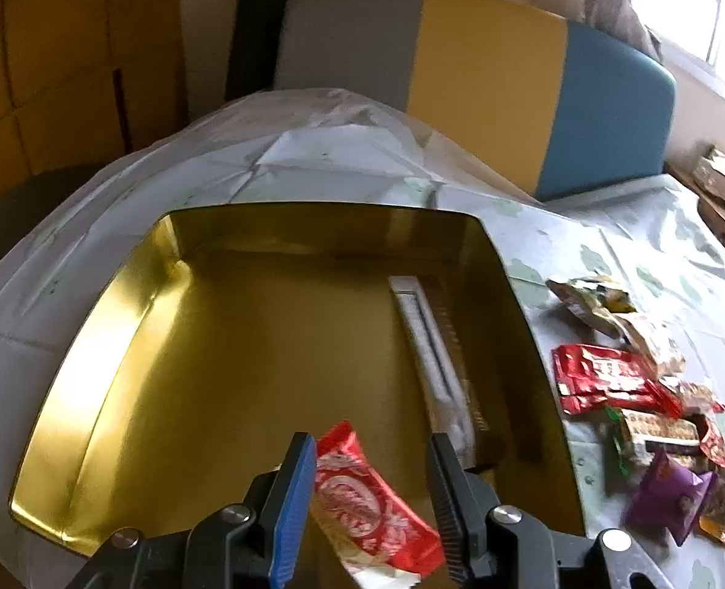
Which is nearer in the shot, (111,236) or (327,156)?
(111,236)

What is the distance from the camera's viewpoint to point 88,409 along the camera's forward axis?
0.610ft

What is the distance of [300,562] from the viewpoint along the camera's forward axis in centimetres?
14.7

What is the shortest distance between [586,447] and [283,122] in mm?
712

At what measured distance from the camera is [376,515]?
153 mm

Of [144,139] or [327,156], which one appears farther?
[144,139]

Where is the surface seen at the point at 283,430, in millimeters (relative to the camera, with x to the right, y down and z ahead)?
(-46, 78, 204)

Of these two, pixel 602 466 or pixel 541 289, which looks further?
pixel 541 289

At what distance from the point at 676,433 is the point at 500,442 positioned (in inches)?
6.26

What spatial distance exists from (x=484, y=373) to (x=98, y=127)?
3.854 feet

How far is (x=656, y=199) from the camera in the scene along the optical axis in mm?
764

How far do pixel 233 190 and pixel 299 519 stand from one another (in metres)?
0.414

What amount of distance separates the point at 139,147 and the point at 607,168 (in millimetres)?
1416

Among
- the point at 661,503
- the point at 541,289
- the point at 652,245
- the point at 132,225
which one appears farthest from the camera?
the point at 652,245

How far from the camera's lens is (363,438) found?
0.204m

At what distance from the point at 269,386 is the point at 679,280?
55.0cm

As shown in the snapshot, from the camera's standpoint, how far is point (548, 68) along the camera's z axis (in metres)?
0.746

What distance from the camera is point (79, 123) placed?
2.446 feet

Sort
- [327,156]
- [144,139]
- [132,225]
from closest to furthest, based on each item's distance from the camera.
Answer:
[132,225]
[327,156]
[144,139]

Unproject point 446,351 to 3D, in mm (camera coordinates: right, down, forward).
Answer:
(52, 35, 228)

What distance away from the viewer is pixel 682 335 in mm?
315

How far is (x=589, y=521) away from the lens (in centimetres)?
16.6

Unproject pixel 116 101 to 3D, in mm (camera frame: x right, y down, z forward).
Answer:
(-740, -614, 861)
